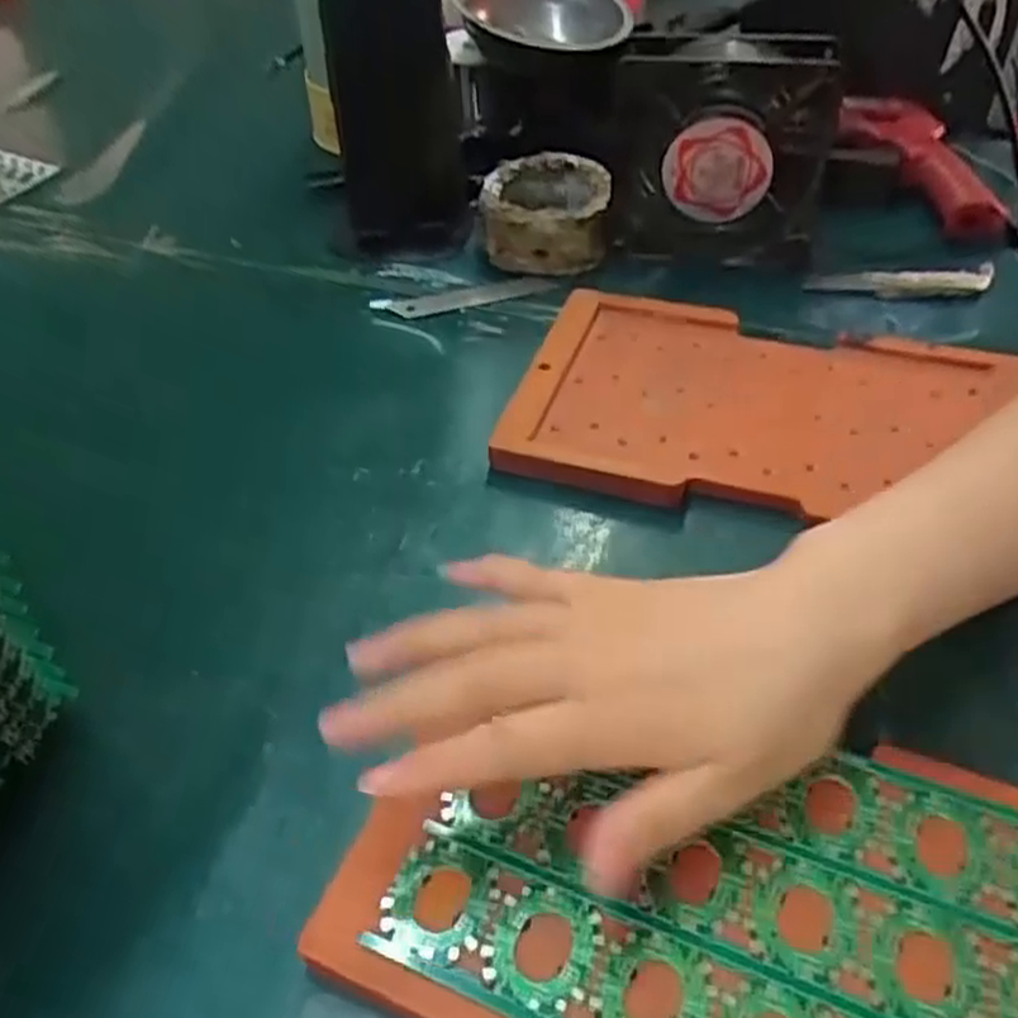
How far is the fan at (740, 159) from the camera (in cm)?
54.5
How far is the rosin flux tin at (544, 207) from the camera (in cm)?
58.1
